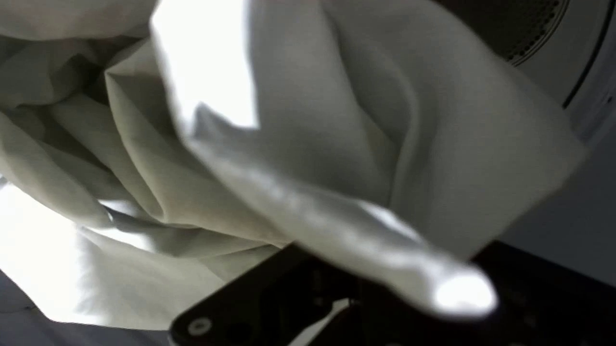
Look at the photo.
Work out which of the surface at (x=292, y=262) and the surface at (x=175, y=330) is closer to the camera.
Answer: The nearer one is the surface at (x=175, y=330).
Work out which of the surface at (x=285, y=255) and the surface at (x=494, y=307) is closer to the camera.
Answer: The nearer one is the surface at (x=494, y=307).
What's the distance between the surface at (x=494, y=307) and the surface at (x=175, y=330)?
Answer: Close to 7.4 centimeters.
Estimate depth: the surface at (x=279, y=269).
Answer: Its depth is about 10.5 centimeters.
Please report the distance between the lens and the surface at (x=284, y=318).
Answer: 10.3 centimeters.
The surface at (x=291, y=246) — depth?
Answer: Somewhere near 11.8 centimeters.
How far do you reckon the surface at (x=285, y=255) is from the surface at (x=279, y=269)?
Answer: 0.8 centimeters or so.
